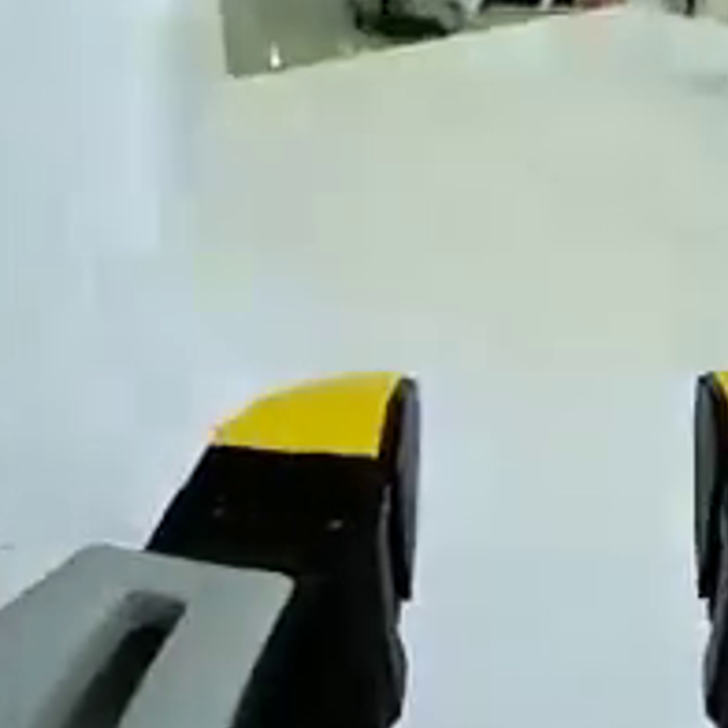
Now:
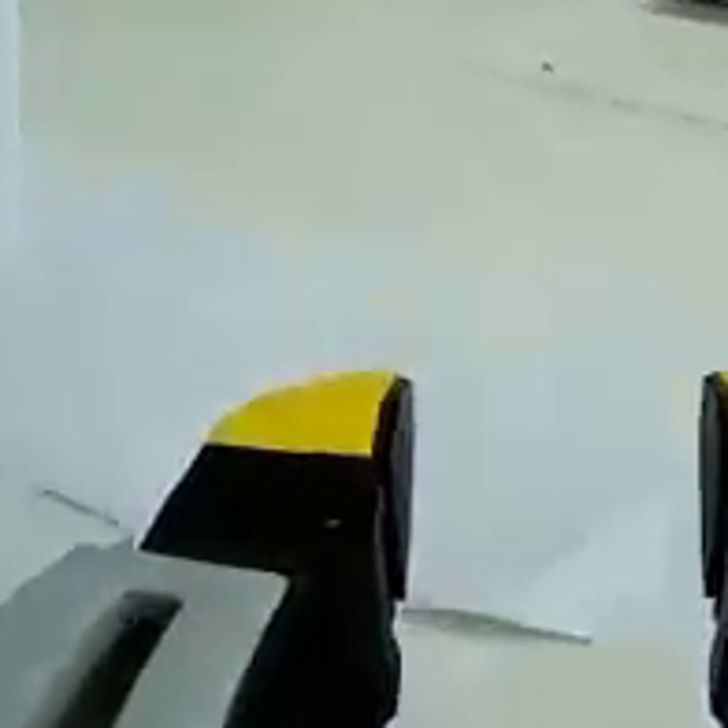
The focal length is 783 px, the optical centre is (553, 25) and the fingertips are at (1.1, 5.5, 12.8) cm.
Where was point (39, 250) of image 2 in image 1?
[141, 369]
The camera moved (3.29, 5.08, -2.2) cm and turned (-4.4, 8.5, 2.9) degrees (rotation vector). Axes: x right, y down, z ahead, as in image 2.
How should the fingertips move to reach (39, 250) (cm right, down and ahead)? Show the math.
Same point in image 1: (141, 369)
Lens distortion: too large to triangulate
Estimated depth: about 26.5 cm
Right of the camera: about -21.4 cm
Down from the camera: about 9.4 cm
From the fingertips = (right, down, depth) - fingertips = (-21.4, 9.4, 26.5) - (1.1, 5.5, 12.8) = (-22.5, 3.9, 13.7) cm
If I closed now, would that point be between the fingertips? no
